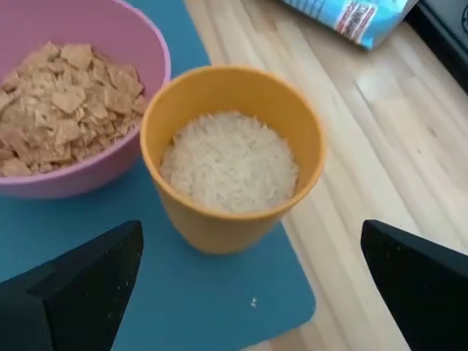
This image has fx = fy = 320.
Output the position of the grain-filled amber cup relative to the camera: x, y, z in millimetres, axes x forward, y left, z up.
(160, 6, 45)

